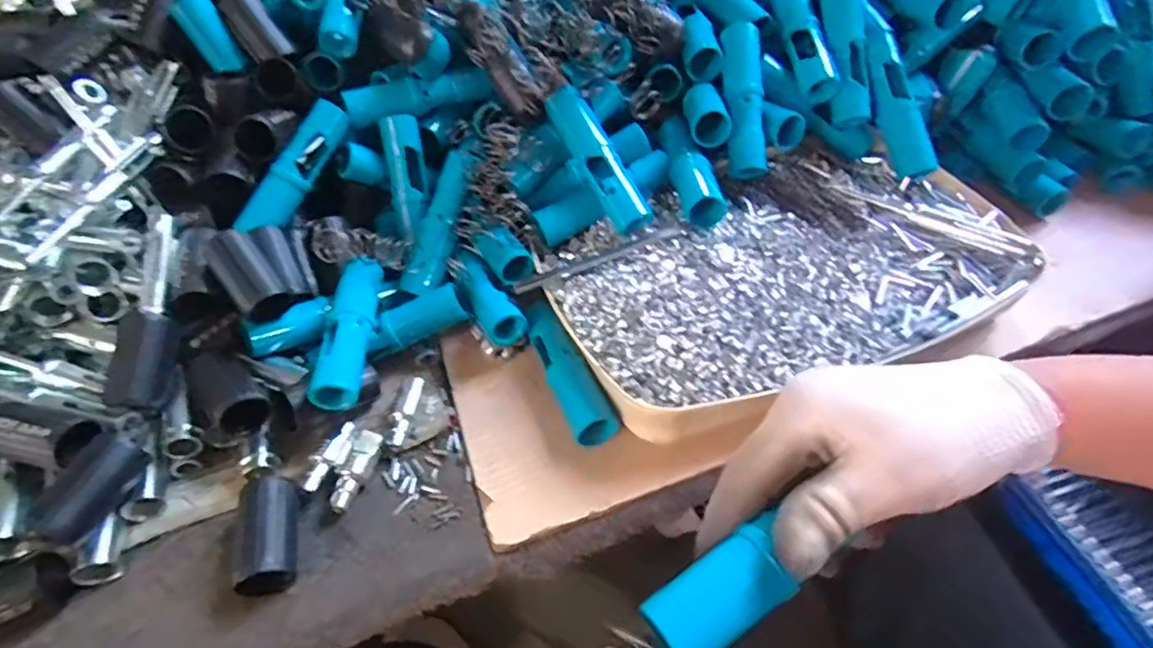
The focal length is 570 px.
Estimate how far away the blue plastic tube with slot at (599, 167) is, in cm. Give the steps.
Endpoints: (555, 94), (634, 230)
True size ≈ 12.0 cm
Apparent size = √((634 − 555)² + (230 − 94)²) = 157 px
Depth = focal length × true size / apparent size = 570 × 12.0 / 157 = 43.6 cm
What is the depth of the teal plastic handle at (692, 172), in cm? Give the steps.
Endpoints: (666, 120), (713, 226)
True size ≈ 9.2 cm
Apparent size = √((713 − 666)² + (226 − 120)²) = 116 px
Depth = focal length × true size / apparent size = 570 × 9.2 / 116 = 45.2 cm
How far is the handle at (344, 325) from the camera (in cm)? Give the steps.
Endpoints: (371, 259), (328, 410)
True size ≈ 11.1 cm
Apparent size = √((371 − 328)² + (410 − 259)²) = 157 px
Depth = focal length × true size / apparent size = 570 × 11.1 / 157 = 40.3 cm
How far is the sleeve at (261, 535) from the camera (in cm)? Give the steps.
Endpoints: (267, 474), (263, 595)
True size ≈ 7.3 cm
Apparent size = √((267 − 263)² + (595 − 474)²) = 121 px
Depth = focal length × true size / apparent size = 570 × 7.3 / 121 = 34.4 cm
